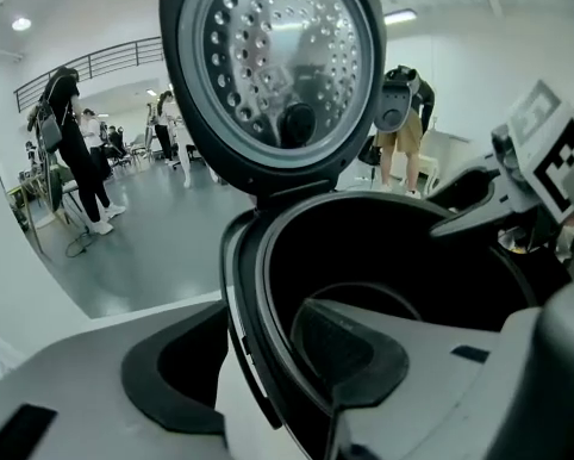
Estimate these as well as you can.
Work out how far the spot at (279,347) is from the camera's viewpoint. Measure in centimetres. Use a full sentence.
The distance from the camera to the spot at (279,347) is 8.3 cm.
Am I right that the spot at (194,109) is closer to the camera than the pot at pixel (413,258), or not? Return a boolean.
true
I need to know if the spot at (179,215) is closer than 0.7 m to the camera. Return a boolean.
false
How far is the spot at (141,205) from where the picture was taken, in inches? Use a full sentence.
The spot at (141,205) sits 65.5 in from the camera.
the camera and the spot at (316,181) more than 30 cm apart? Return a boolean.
false
